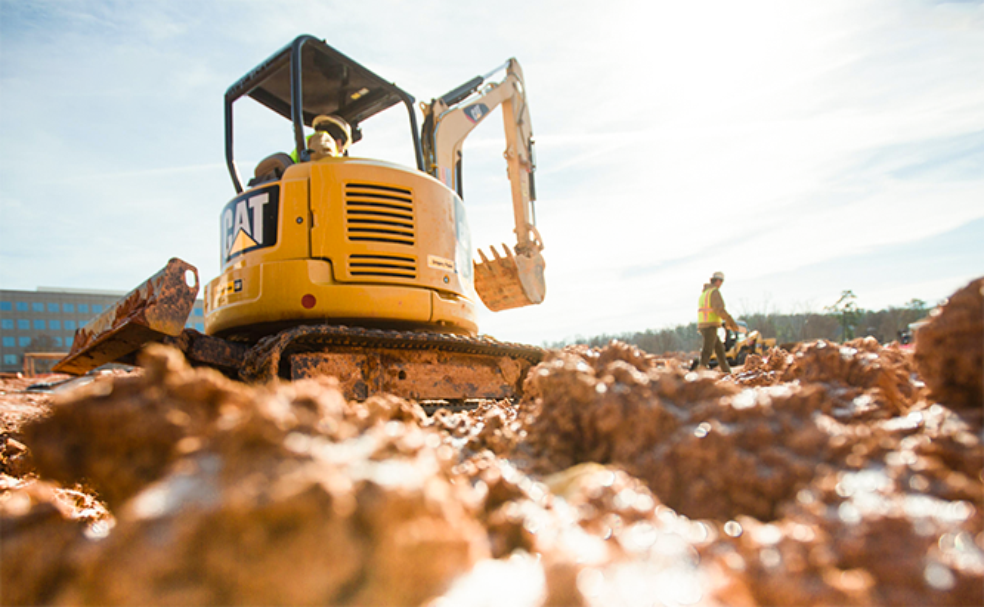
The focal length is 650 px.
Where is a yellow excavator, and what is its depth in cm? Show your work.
Position in the image: (349, 248)
Opposite edges: (56, 368), (531, 173)
Size in pixels = √((531 - 56)² + (368 - 173)²) = 513 px
Physical size ≈ 352.5 cm
Depth = focal length × physical size / size in pixels = 650 × 352.5 / 513 = 446.6 cm
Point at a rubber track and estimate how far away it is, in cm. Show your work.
Position in the image: (370, 340)
Opposite edges: (248, 352), (541, 349)
Size in pixels = √((541 - 248)² + (352 - 349)²) = 293 px
Physical size ≈ 187.9 cm
Depth = focal length × physical size / size in pixels = 650 × 187.9 / 293 = 416.8 cm
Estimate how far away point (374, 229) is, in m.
4.359
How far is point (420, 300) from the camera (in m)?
4.446
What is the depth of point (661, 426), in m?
1.832
